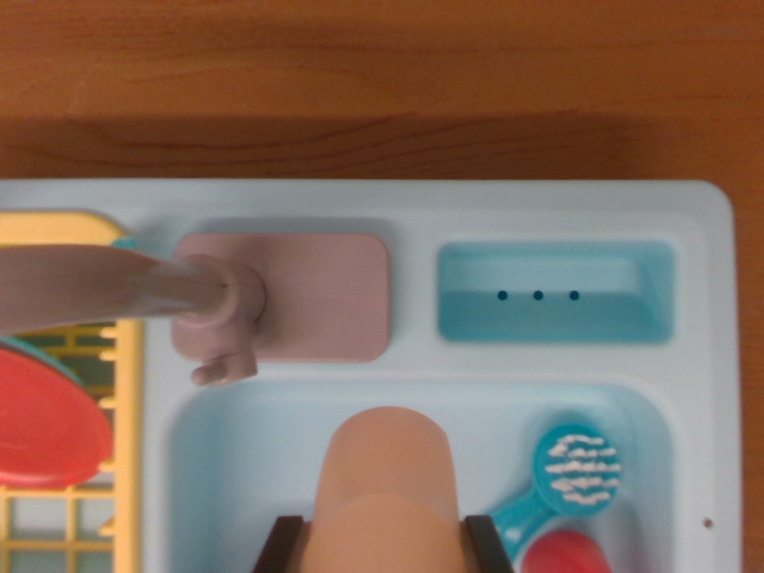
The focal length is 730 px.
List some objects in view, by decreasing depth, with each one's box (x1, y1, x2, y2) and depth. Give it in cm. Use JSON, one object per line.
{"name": "light blue toy sink", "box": [0, 180, 741, 573], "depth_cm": 33.2}
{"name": "red toy plate", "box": [0, 347, 112, 488], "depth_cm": 32.6}
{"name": "blue toy brush", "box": [491, 424, 622, 561], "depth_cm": 32.2}
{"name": "yellow dish rack", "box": [0, 212, 142, 573], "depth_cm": 29.0}

